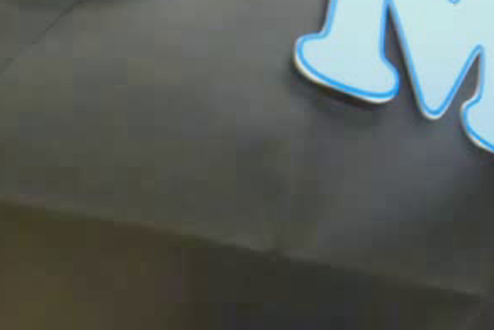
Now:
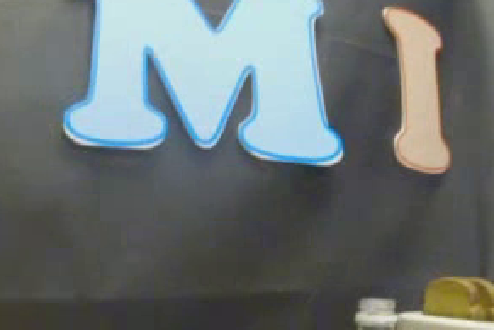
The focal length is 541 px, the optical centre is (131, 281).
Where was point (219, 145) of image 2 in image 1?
[443, 119]
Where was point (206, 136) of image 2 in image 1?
[433, 106]
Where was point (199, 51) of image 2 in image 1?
[435, 16]
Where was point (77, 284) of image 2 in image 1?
[269, 236]
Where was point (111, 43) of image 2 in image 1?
out of view
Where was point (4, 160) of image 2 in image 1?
[220, 77]
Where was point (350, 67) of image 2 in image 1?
out of view
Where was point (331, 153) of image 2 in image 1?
out of view
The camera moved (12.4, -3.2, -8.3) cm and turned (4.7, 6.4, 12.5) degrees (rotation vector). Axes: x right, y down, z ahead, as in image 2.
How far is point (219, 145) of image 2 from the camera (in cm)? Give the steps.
Same point in image 1: (443, 119)
Lens distortion: too large to triangulate
Depth by eye ~ 61.7 cm
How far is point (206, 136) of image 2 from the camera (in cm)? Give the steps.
Same point in image 1: (433, 106)
Lens distortion: too large to triangulate
Depth by eye ~ 61.3 cm
